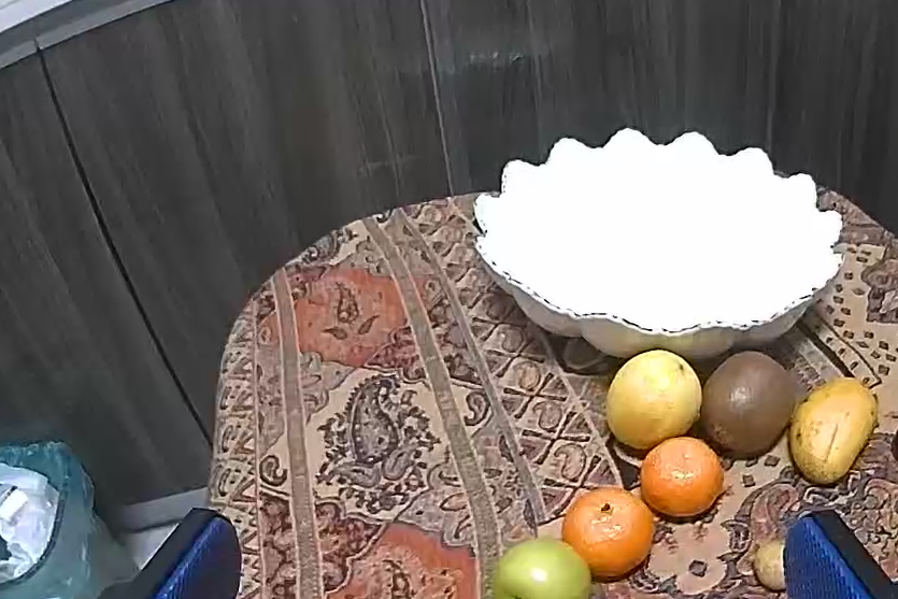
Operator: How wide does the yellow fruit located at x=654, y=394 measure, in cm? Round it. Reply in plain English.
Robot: To fit around the yellow fruit located at x=654, y=394, the fingers should spread 6 centimetres.
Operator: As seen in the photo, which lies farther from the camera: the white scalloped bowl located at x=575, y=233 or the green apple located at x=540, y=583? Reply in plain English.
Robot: Of the white scalloped bowl located at x=575, y=233 and the green apple located at x=540, y=583, the one with the larger depth is the white scalloped bowl.
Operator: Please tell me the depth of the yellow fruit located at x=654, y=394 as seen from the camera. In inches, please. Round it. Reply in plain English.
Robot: From the viewpoint of this photo, the yellow fruit located at x=654, y=394 is 14 inches away.
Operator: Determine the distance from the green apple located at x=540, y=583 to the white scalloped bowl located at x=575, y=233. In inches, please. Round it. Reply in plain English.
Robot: The green apple located at x=540, y=583 and the white scalloped bowl located at x=575, y=233 sit about 14 inches from each other.
